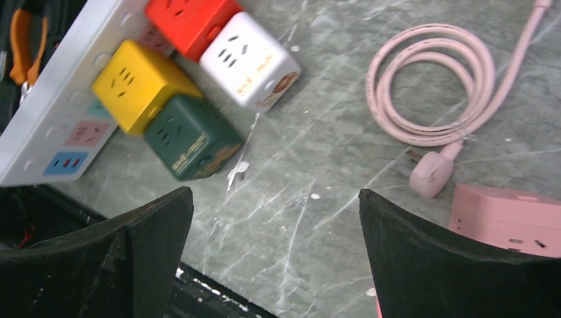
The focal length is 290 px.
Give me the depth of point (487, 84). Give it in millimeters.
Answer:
211
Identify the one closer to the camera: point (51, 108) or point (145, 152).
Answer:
point (51, 108)
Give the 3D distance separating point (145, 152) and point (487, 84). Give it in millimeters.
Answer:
329
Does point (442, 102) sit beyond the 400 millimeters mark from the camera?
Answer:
nope
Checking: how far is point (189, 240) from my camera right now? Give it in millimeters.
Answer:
314
